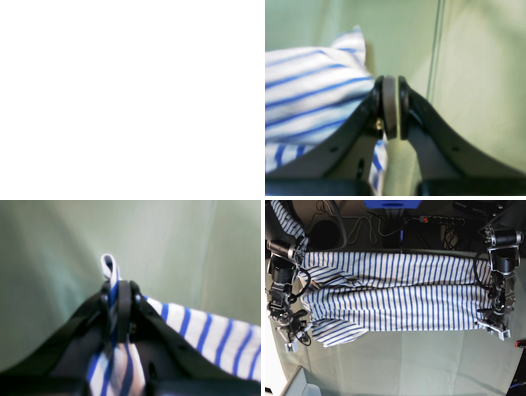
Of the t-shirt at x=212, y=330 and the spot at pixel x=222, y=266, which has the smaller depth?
The t-shirt at x=212, y=330, it seems.

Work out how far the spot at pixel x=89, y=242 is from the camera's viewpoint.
162 millimetres from the camera.

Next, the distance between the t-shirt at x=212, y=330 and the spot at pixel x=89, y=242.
About 156 millimetres, straight-line.

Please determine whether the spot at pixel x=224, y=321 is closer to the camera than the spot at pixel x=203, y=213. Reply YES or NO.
YES

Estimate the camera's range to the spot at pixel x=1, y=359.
About 126 millimetres from the camera.

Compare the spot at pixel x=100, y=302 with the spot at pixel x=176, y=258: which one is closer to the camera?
The spot at pixel x=100, y=302 is nearer the lens.

